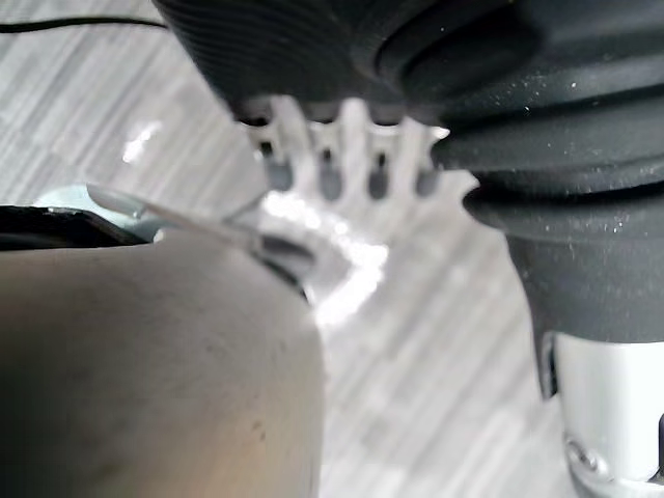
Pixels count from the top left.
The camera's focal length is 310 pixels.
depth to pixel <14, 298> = 0.062 metres.
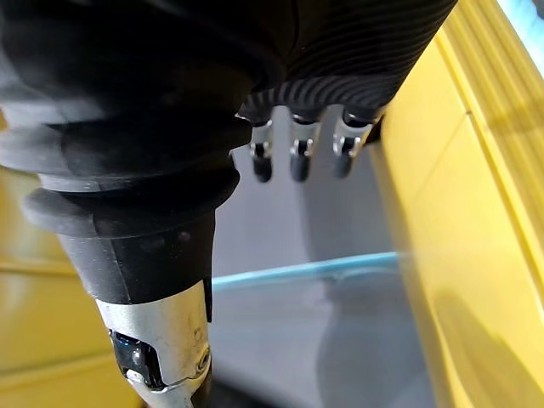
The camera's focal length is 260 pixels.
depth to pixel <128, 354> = 0.086 metres.
